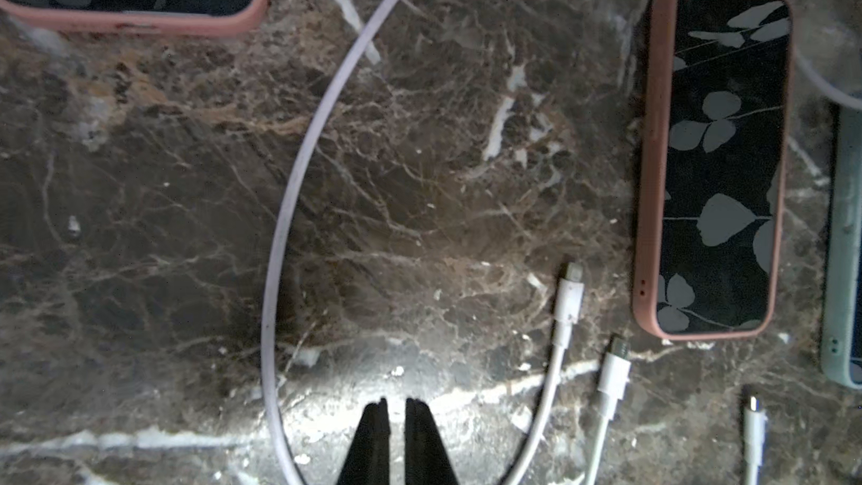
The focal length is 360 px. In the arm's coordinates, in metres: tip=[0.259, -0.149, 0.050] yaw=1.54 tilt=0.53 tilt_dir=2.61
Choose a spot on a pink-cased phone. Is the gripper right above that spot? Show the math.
Pink-cased phone: at (720, 52)
Going straight down, the gripper lands at: (368, 361)
Offset right in the picture ≈ 0.153 m
Offset up in the picture ≈ 0.117 m
Picture right, in the arm's axes = (cos(yaw), sin(yaw)) = (cos(1.54), sin(1.54)) = (0.031, 1.000)
Picture up, in the arm's axes = (-sin(yaw), cos(yaw)) = (-1.000, 0.031)
Move = offset right · picture right + offset up · picture up = 0.153 · (0.031, 1.000) + 0.117 · (-1.000, 0.031) = (-0.112, 0.157) m
Goal = tip + move = (0.259, -0.149) + (-0.112, 0.157) = (0.147, 0.008) m
Distance to move = √((-0.112)² + 0.157²) = 0.193 m
Lined up (within 0.02 m)? 0.193 ≥ 0.02, so no
